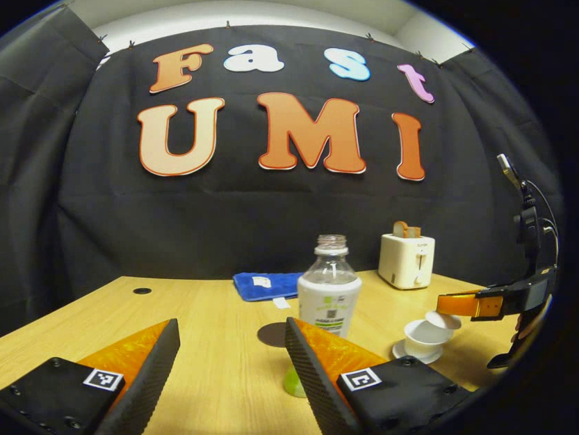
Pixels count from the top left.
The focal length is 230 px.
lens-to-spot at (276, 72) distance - 71.3 cm.
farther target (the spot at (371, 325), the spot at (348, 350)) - The spot at (371, 325).
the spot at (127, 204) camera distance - 62.9 cm.
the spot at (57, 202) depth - 49.2 cm.
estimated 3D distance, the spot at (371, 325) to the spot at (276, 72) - 97.5 cm.
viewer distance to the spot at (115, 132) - 60.0 cm.
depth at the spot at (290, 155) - 72.3 cm.
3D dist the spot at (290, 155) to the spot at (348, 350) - 69.7 cm.
